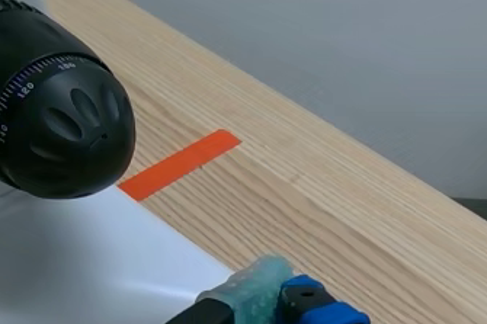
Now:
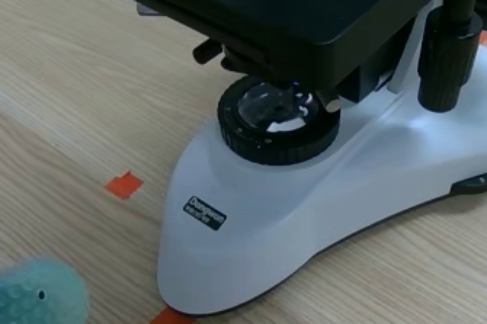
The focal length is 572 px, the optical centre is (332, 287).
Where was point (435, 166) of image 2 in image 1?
out of view
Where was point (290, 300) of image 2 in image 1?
out of view
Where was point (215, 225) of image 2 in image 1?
out of view
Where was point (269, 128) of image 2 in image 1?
out of view
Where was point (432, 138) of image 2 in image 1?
out of view
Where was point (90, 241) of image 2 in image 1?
out of view
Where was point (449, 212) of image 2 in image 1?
out of view
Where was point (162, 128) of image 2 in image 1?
out of view
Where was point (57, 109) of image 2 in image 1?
out of view
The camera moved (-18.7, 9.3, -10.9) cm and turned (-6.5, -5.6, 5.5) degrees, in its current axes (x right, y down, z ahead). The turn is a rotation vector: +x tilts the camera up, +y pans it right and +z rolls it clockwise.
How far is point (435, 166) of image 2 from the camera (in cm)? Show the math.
Same point in image 1: out of view, so can't triangulate
Depth ≈ 33.8 cm
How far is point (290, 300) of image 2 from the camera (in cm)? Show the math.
Same point in image 1: out of view, so can't triangulate
Depth ≈ 33.6 cm
